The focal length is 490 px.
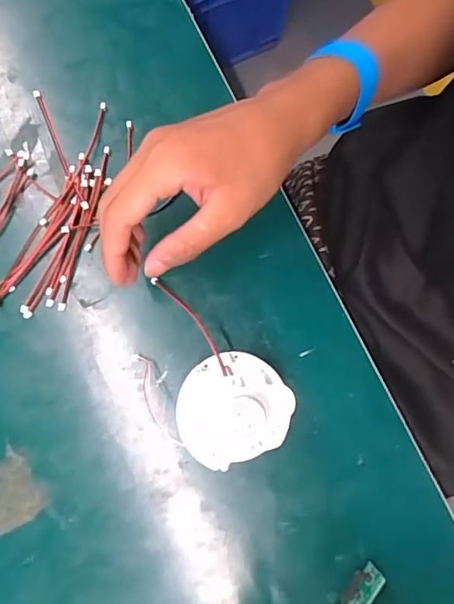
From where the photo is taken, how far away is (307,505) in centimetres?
35.5

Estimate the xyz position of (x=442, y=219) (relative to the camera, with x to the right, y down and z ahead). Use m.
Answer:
(0.139, -0.055, 0.307)

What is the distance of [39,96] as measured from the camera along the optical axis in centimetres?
38.2

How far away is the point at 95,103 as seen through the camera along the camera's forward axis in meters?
0.39

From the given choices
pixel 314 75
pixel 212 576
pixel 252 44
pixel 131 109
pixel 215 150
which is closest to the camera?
pixel 215 150

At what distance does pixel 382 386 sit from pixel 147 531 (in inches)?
7.47

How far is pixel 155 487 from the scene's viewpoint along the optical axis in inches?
13.99

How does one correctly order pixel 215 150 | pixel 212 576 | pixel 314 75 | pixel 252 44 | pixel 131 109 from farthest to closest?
pixel 252 44 > pixel 131 109 > pixel 212 576 > pixel 314 75 > pixel 215 150

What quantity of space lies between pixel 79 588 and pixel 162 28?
420 mm

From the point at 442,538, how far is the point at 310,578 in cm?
9.5

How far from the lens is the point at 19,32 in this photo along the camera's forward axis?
0.38 m

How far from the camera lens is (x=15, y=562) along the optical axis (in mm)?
349

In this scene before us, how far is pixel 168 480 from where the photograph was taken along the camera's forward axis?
35.6cm

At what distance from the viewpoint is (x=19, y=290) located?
363 millimetres

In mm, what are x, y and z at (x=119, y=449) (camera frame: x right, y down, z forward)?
(-74, 98, 358)

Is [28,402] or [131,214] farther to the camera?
[28,402]

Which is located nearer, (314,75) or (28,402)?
(314,75)

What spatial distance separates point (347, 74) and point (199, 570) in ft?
1.10

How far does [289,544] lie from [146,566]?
0.315ft

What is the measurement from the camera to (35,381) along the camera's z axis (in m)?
0.36

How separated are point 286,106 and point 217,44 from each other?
0.99 meters

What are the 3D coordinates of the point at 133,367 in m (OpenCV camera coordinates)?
(-0.066, 0.043, 0.362)
